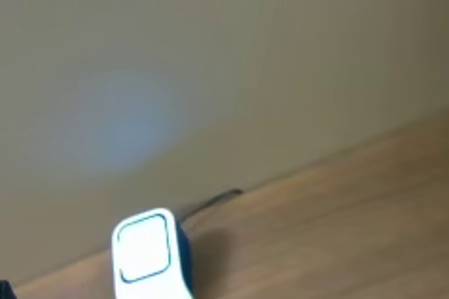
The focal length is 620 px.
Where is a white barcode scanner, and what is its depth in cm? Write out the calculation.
Position in the image: (150, 245)
Endpoints: (115, 270), (190, 264)
Apparent size = √((190 - 115)² + (270 - 264)²) = 75 px
Real size ≈ 9.5 cm
Depth = focal length × real size / apparent size = 620 × 9.5 / 75 = 78.5 cm
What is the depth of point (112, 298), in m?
0.841
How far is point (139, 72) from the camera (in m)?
0.767
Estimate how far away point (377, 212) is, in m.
0.814
